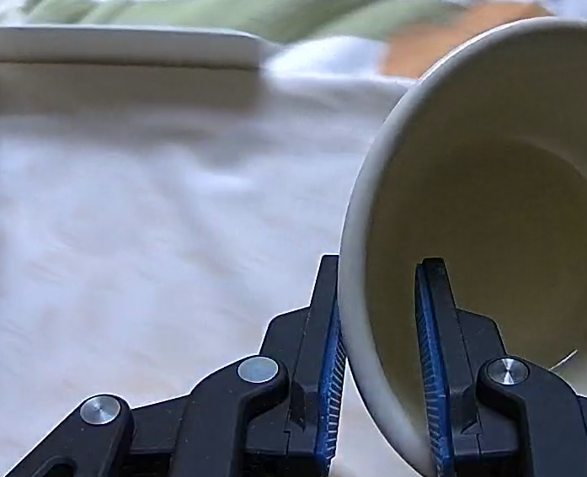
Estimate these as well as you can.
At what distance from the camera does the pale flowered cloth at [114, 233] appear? 25.6cm.
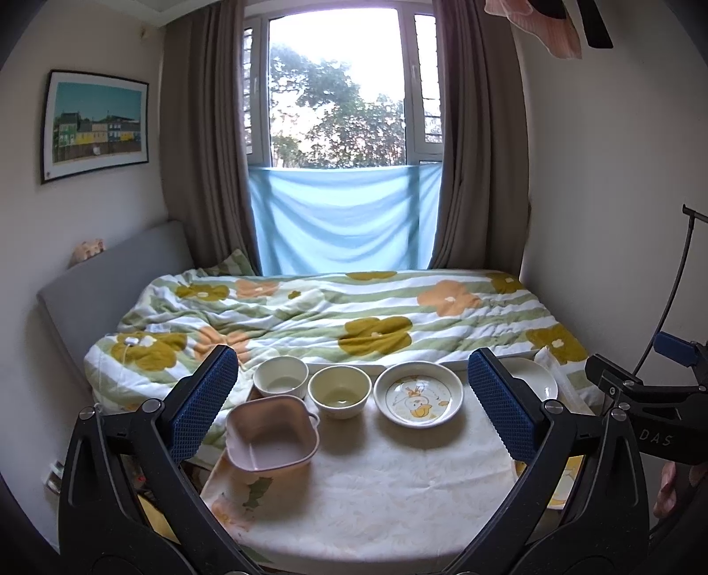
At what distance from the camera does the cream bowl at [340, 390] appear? 49.2cm.
